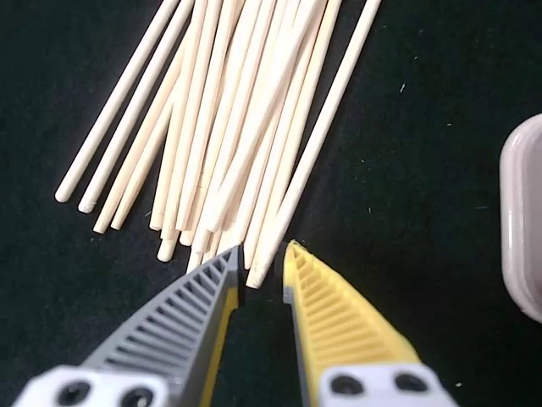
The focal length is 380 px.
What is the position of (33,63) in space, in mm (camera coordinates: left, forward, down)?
(109, 185, -65)

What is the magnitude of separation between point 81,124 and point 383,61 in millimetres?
132

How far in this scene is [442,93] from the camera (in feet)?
0.486

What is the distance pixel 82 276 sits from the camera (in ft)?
0.521

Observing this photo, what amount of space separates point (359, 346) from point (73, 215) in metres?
0.134

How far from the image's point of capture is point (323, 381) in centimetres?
6.7

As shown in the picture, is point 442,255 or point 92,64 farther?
point 92,64

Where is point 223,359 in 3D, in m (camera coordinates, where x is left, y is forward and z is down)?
(0.014, 0.143, 0.059)

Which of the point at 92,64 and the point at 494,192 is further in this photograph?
the point at 92,64

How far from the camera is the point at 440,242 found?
13.8 centimetres

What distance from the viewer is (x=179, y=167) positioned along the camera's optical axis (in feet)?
0.507

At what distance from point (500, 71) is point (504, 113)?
0.055 feet

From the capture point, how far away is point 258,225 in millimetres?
146

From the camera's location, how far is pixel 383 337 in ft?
0.262

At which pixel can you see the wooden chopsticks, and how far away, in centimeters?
(238, 127), 15.5 centimeters

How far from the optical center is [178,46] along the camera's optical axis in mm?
172

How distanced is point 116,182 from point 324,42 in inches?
4.07
